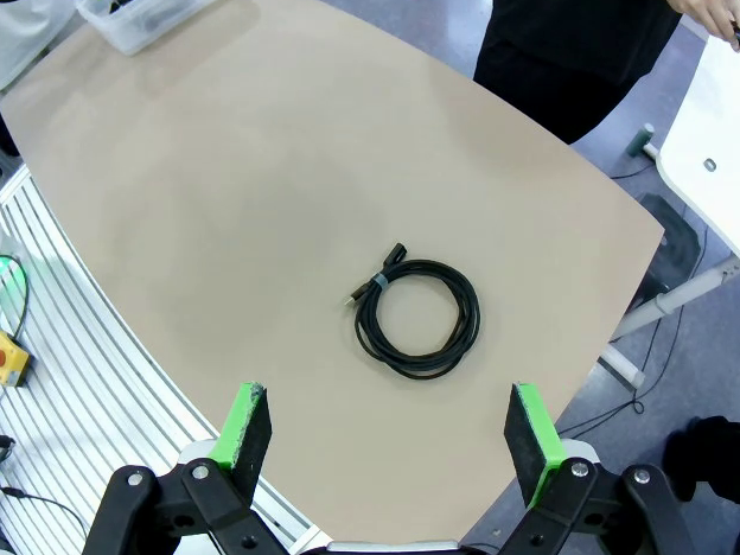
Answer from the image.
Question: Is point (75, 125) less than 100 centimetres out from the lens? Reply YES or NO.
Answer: YES

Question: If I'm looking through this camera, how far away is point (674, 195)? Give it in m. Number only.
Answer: 1.556

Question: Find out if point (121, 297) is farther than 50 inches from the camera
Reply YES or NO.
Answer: NO

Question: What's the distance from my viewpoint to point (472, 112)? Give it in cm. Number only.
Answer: 58.7

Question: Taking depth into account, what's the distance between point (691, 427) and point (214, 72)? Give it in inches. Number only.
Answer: 70.6

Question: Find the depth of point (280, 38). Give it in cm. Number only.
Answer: 65.0

